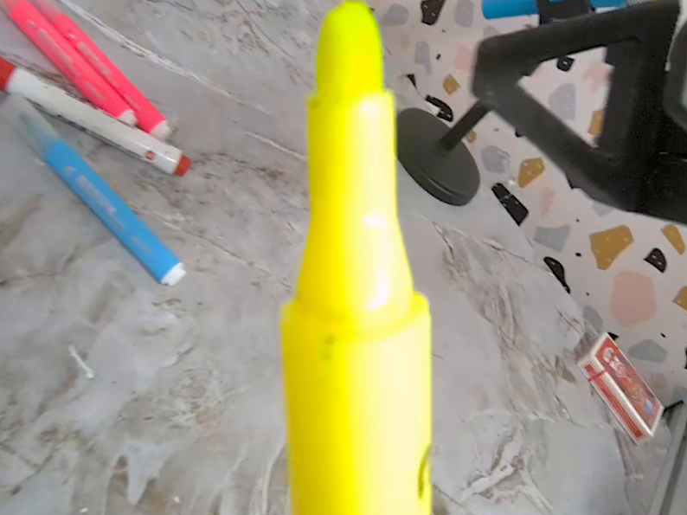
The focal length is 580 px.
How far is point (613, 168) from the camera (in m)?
0.198
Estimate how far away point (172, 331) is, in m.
0.321
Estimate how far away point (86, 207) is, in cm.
33.2
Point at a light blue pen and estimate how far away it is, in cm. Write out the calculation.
Location: (67, 162)
Edges: (6, 98), (178, 281)
Apparent span = sqrt((178 - 6)**2 + (281 - 98)**2) = 251 px
Actual span ~ 13.5 cm
Depth = focal length * actual span / apparent span = 580 * 13.5 / 251 = 31.2 cm
